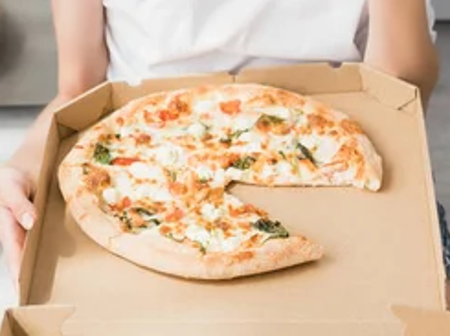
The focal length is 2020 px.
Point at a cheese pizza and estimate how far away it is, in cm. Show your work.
Position in the image: (193, 169)
Opposite edges: (68, 199), (373, 151)
Size in the image = √((373 − 68)² + (199 − 151)²) = 309 px
Physical size ≈ 26.1 cm
Depth = focal length × physical size ÷ size in the image = 2020 × 26.1 ÷ 309 = 170.6 cm
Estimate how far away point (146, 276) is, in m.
1.605
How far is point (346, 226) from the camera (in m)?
1.649
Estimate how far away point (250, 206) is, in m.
1.678
